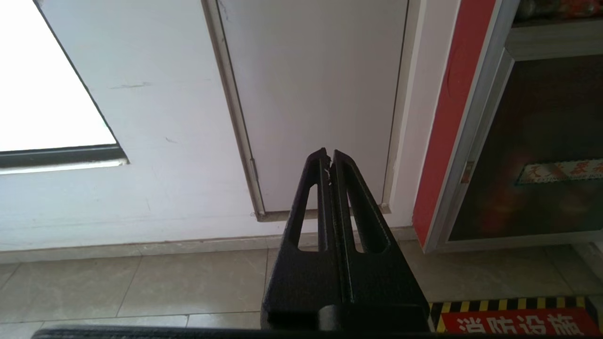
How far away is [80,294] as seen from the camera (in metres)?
1.352

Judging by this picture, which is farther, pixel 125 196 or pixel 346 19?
pixel 125 196

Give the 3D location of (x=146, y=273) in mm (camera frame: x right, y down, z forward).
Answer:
(-741, 486, 1398)

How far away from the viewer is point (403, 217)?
4.387 feet

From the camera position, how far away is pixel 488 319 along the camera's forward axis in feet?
3.744

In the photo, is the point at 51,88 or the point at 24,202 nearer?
the point at 51,88

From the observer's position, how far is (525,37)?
2.231 feet

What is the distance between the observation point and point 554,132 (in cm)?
84.9

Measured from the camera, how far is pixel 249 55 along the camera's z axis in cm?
91.2

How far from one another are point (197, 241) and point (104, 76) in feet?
2.631

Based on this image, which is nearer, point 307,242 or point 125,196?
point 125,196

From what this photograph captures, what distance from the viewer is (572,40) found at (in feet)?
2.248

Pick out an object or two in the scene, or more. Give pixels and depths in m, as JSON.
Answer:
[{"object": "striped red warning mat", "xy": [514, 320], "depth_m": 1.132}]

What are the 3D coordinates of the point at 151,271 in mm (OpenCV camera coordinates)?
(-717, 479, 1398)

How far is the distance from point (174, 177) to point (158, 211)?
228mm

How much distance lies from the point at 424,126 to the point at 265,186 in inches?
25.19

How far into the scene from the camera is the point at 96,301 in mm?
1318

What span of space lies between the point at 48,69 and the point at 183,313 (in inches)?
39.70
